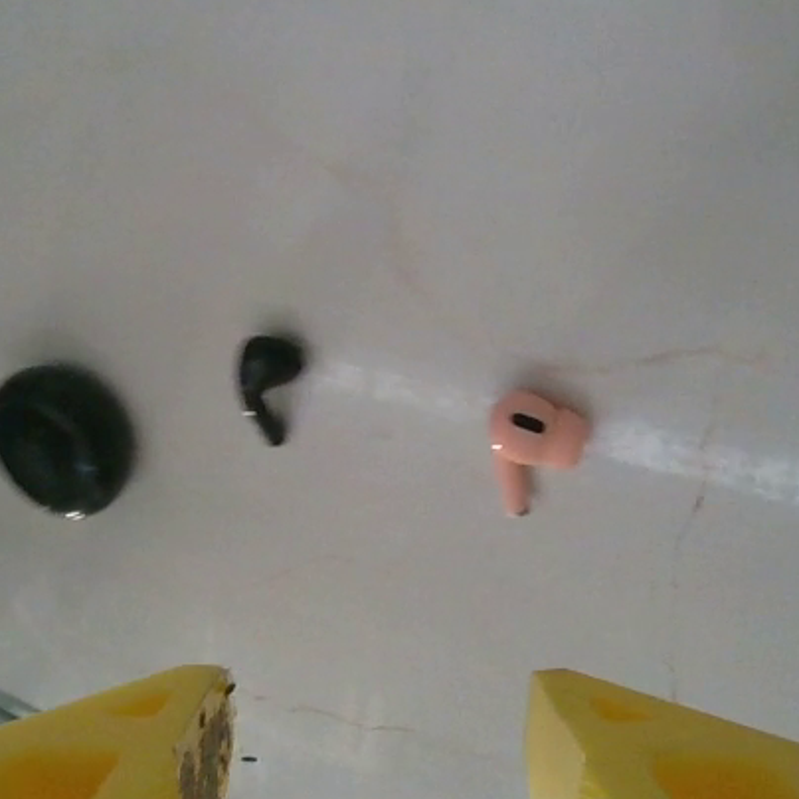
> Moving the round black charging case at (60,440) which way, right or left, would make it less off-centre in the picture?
Right
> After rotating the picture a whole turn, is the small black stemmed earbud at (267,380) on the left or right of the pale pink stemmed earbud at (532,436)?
Left
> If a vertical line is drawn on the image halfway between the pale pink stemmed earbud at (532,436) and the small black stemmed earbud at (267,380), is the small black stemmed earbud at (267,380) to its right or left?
Left
